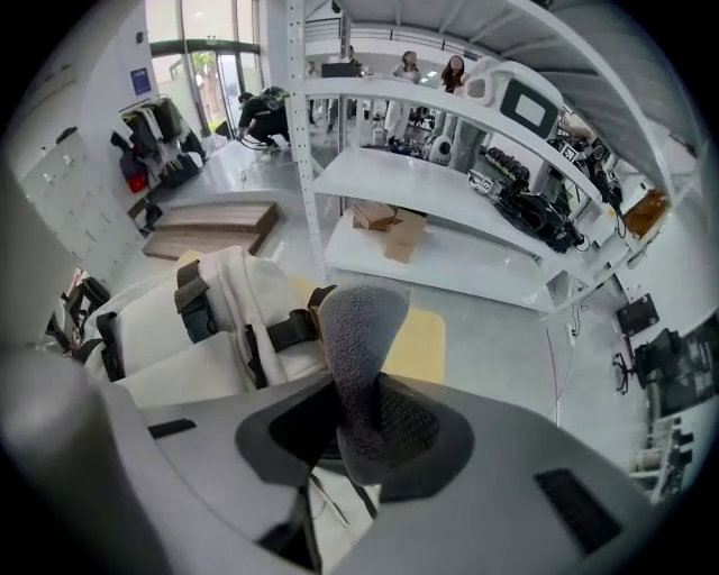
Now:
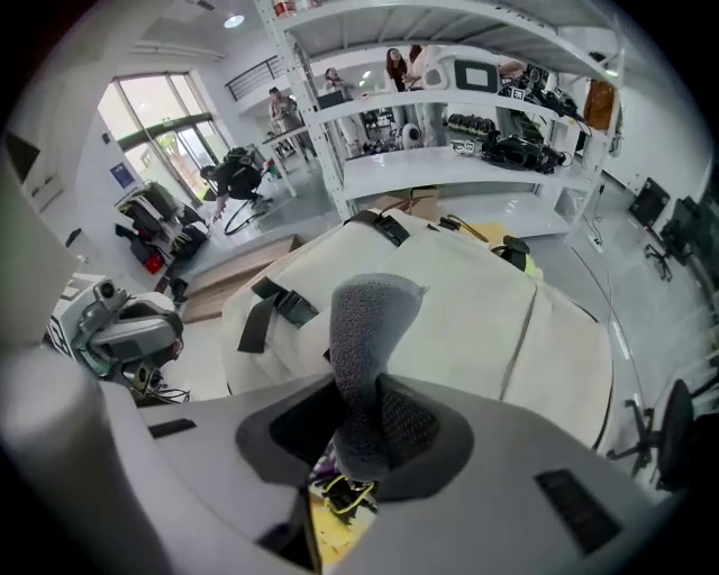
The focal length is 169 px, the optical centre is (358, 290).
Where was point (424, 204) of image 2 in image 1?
[406, 227]
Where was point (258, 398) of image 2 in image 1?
on the gripper
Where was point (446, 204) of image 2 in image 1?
[436, 233]
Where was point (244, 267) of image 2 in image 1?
[214, 219]
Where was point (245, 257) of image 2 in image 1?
[221, 208]
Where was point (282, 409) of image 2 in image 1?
on the gripper
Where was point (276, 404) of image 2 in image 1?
on the gripper
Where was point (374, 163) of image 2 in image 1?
[375, 160]
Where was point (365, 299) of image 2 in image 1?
moved
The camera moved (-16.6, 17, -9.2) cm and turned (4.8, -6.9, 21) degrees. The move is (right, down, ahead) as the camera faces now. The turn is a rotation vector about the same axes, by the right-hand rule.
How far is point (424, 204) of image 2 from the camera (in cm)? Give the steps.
Match in image 1: (406, 227)
Lens distortion: too large to triangulate
Depth by eye: about 90.3 cm
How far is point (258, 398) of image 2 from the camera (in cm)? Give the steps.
Match in image 1: it moves with the camera, so can't triangulate
Depth by eye: about 6.4 cm
